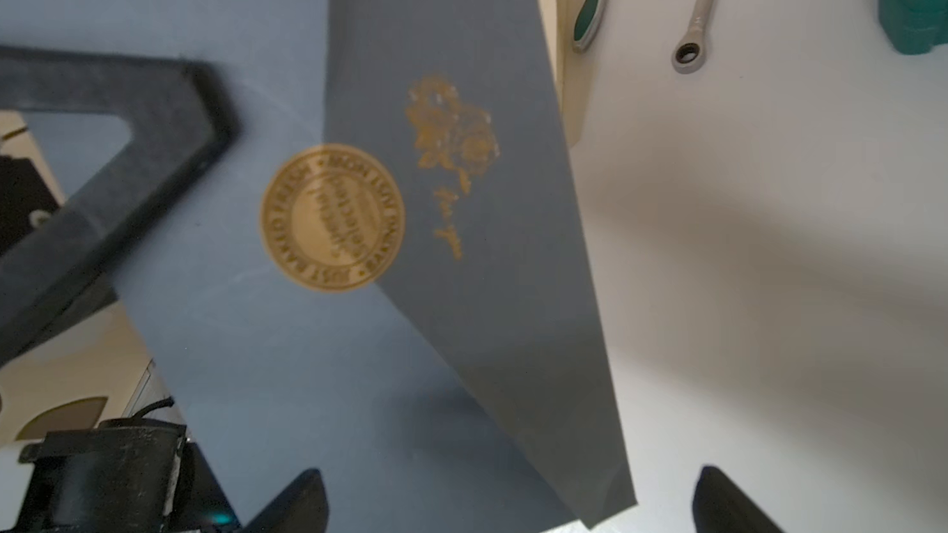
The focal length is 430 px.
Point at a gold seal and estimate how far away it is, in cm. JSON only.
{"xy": [334, 204], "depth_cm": 8.8}
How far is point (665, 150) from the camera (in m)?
0.295
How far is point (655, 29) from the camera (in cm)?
33.3
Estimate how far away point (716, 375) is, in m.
0.237
